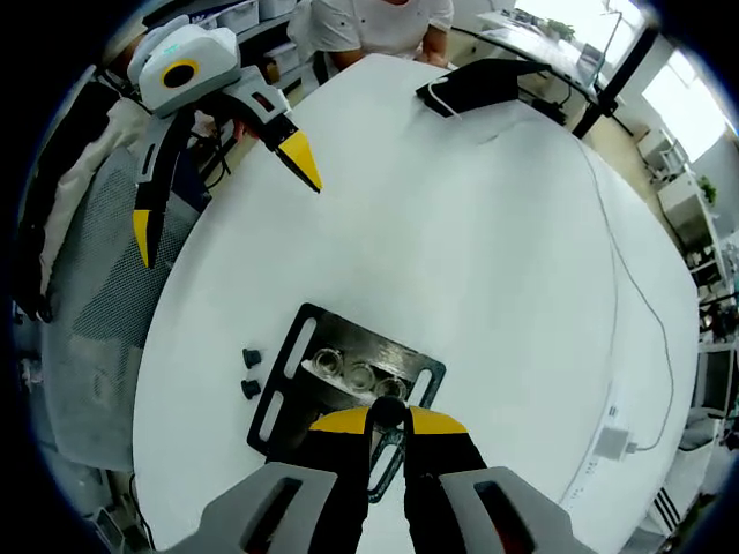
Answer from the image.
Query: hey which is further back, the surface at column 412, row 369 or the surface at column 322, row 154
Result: The surface at column 322, row 154 lies farther out.
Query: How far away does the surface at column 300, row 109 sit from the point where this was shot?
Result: Somewhere near 276 millimetres.
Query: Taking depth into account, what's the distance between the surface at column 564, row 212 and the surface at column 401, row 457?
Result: Approximately 348 millimetres.
